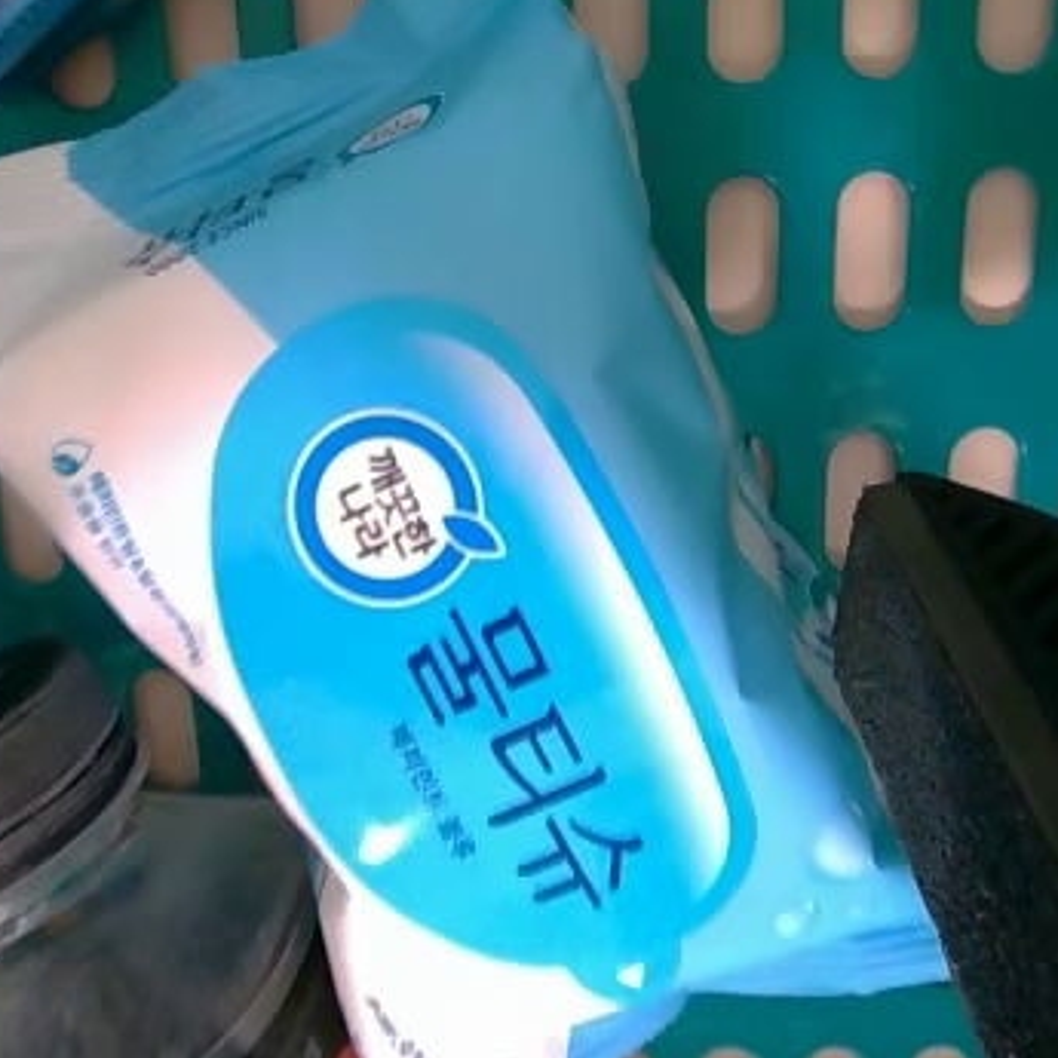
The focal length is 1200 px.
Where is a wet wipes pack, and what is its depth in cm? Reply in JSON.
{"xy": [332, 363], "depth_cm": 12.1}
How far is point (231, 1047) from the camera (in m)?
0.14
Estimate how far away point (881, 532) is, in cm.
10.6
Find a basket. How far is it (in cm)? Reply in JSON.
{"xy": [1035, 16], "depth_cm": 15.9}
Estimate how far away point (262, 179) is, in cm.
13.2
